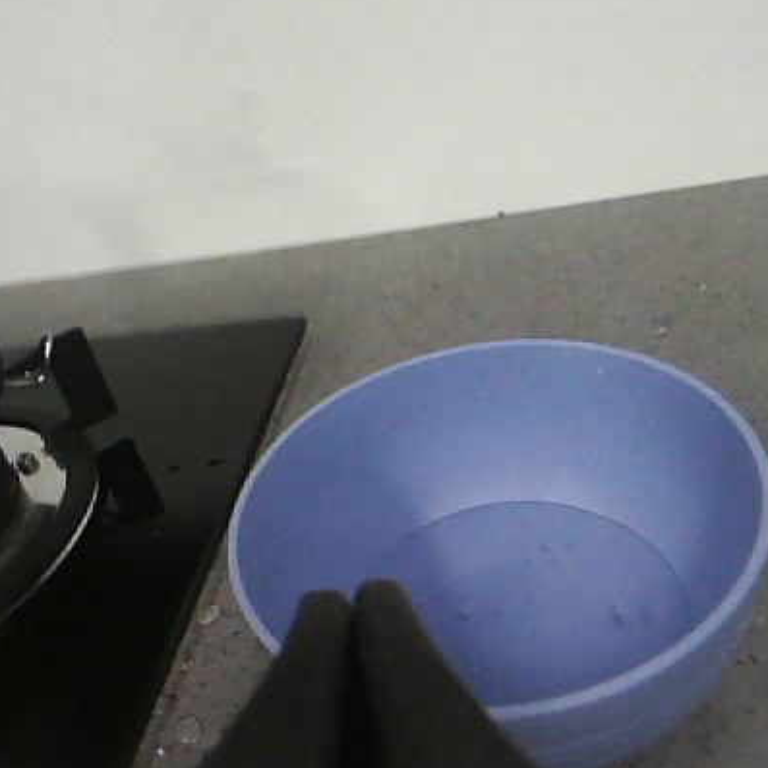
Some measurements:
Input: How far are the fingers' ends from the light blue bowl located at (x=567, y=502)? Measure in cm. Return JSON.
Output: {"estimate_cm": 22.5}
